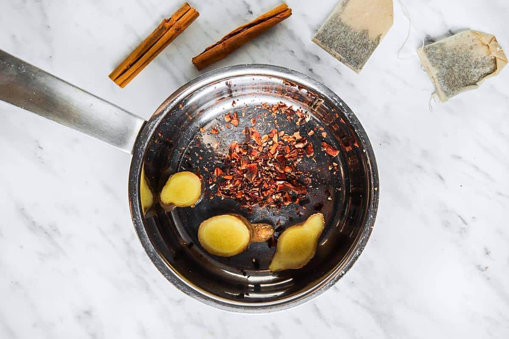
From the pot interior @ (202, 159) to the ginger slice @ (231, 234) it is 5.4 cm.
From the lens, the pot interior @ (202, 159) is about 31.7 cm away.
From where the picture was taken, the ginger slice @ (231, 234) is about 30.2 cm away.
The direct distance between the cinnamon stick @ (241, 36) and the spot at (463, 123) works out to 16.2 cm.
